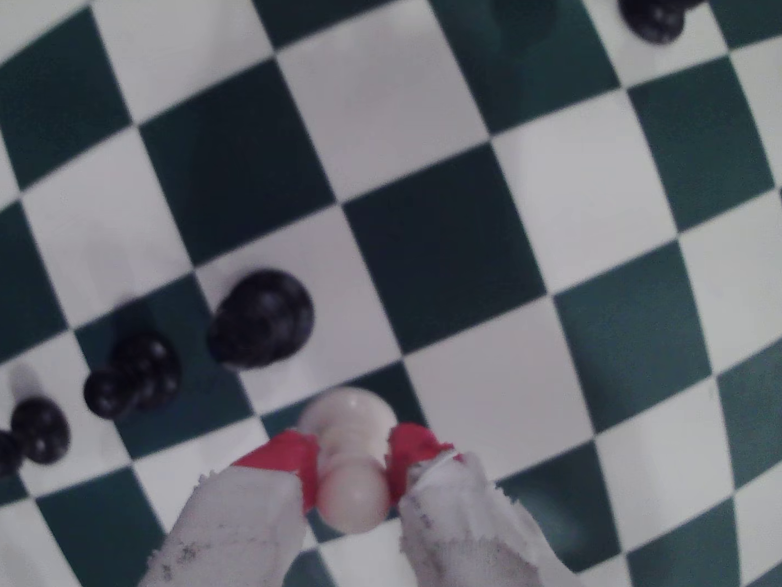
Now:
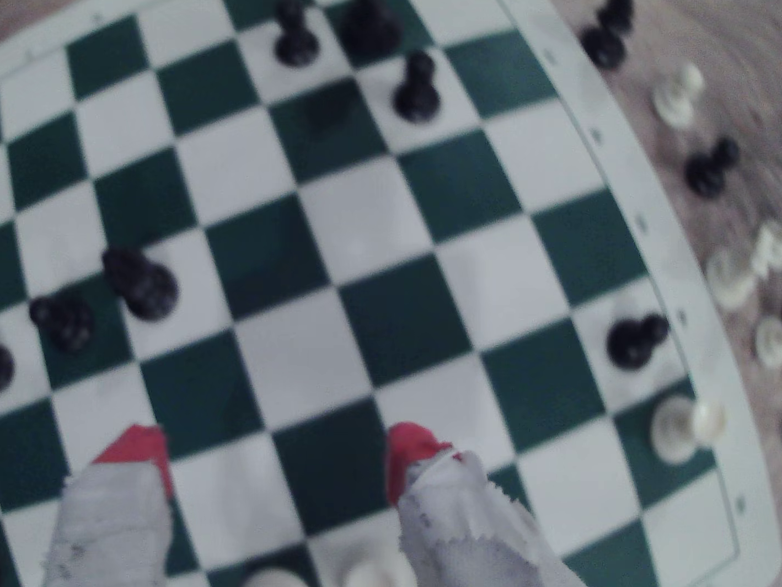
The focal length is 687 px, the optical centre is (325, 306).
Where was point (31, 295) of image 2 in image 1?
[69, 321]
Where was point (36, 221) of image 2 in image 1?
[55, 200]
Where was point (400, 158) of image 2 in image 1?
[624, 91]
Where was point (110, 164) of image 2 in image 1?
[166, 93]
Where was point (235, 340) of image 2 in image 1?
[406, 375]
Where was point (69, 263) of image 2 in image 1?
[121, 266]
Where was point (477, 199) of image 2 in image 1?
[719, 161]
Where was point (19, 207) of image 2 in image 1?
[24, 181]
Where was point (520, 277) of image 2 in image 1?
[762, 274]
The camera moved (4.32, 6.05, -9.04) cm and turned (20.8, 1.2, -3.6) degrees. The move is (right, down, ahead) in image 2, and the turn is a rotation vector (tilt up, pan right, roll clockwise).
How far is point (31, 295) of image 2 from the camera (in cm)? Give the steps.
Same point in image 1: (69, 321)
Lens distortion: too large to triangulate
Estimated depth ≈ 24.0 cm
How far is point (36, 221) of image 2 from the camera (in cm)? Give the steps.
Same point in image 1: (55, 200)
Lens distortion: too large to triangulate
Estimated depth ≈ 24.8 cm
